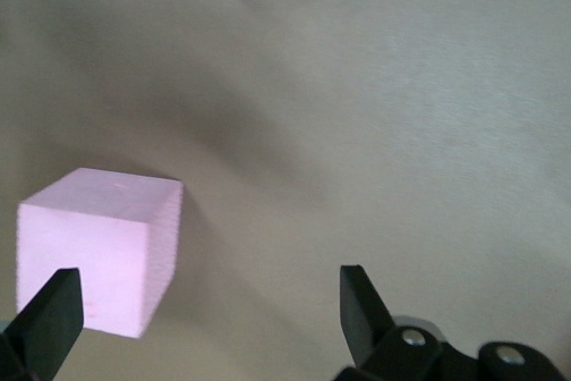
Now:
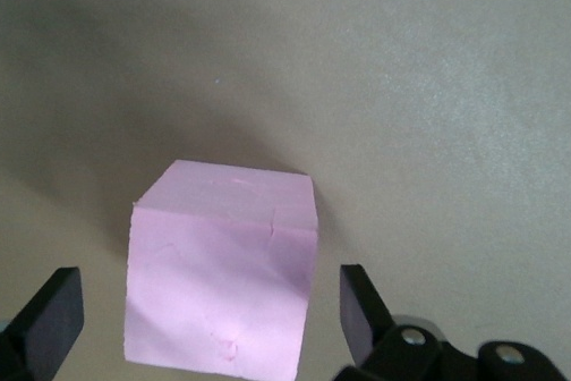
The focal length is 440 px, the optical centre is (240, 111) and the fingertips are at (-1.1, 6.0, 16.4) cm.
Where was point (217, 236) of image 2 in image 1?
[80, 226]
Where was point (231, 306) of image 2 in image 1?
[92, 277]
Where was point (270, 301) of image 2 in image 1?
[119, 272]
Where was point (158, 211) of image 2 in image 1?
[38, 207]
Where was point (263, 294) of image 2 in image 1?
[113, 267]
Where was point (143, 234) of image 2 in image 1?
[28, 224]
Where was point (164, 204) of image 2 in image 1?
[46, 202]
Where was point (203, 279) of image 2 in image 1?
[71, 257]
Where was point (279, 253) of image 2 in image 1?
[123, 238]
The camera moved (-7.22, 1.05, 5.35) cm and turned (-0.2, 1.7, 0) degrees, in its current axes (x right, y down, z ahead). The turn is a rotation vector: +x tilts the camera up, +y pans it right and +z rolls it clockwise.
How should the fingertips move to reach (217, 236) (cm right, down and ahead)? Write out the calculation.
Same point in image 1: (80, 226)
Lens distortion: small
Corrected for the turn = (80, 226) rotated by (0.2, -1.7, 0) degrees = (65, 226)
Parallax in x = 65 - 217 = -152 px
Pixels from centre = 65 - 240 = -175 px
Depth = (focal length · move right - pixels from centre · move ahead) / parallax = (440 · (-7.22) - (-175) · 5.35) / (-152) = (-3176.8 - (-936.25)) / (-152) = -2240.55 / (-152) = 14.7 cm
Right of the camera = (x - centre x) · depth / focal length = (217 - 240) · 14.7 / 440 = -0.8 cm
Down from the camera = (y - centre y) · depth / focal length = (236 - 111) · 14.7 / 440 = 4.2 cm
From the fingertips = (right, down, depth) - fingertips = (-0.8, 4.2, 14.7) - (-1.1, 6.0, 16.4) = (0.3, -1.8, -1.7) cm
Between the fingers? no
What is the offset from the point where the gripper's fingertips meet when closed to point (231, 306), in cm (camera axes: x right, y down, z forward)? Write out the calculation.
Same point in image 1: (92, 277)
Lens distortion: small
Corrected for the turn = (92, 277) rotated by (0.2, -1.7, 0) degrees = (78, 277)
Parallax in x = 78 - 231 = -153 px
Pixels from centre = 78 - 240 = -162 px
Depth = (focal length · move right - pixels from centre · move ahead) / parallax = (440 · (-7.22) - (-162) · 5.35) / (-153) = (-3176.8 - (-866.7)) / (-153) = -2310.1 / (-153) = 15.1 cm
Right of the camera = (x - centre x) · depth / focal length = (231 - 240) · 15.1 / 440 = -0.3 cm
Down from the camera = (y - centre y) · depth / focal length = (306 - 111) · 15.1 / 440 = 6.7 cm
From the fingertips = (right, down, depth) - fingertips = (-0.3, 6.7, 15.1) - (-1.1, 6.0, 16.4) = (0.8, 0.7, -1.3) cm
Between the fingers? yes
